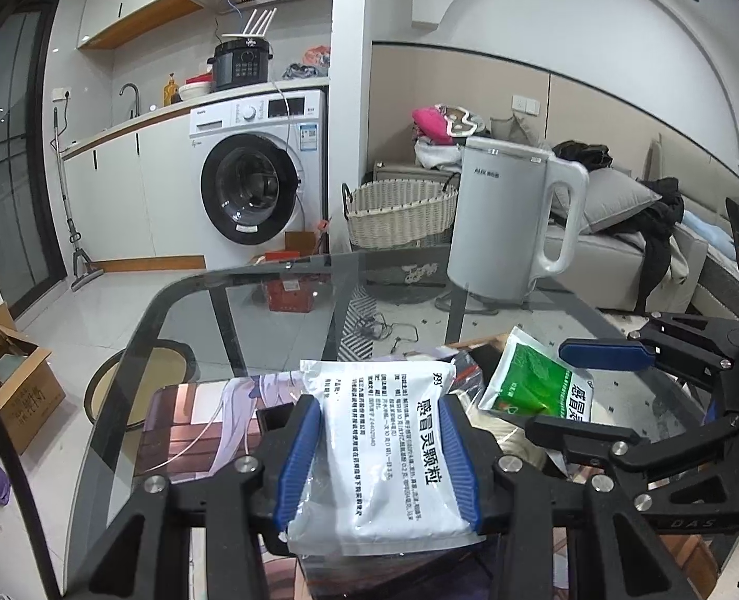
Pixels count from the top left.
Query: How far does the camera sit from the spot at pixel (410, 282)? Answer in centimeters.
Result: About 49.1cm.
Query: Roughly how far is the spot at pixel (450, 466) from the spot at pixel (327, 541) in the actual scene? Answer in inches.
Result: About 1.9in.
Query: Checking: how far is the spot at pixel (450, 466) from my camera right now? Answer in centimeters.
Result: About 9.6cm.
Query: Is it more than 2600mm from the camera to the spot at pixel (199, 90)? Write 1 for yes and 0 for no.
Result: 0
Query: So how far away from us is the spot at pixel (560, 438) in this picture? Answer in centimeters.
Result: About 11.1cm.
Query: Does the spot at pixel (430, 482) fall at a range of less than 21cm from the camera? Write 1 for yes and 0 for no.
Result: 1
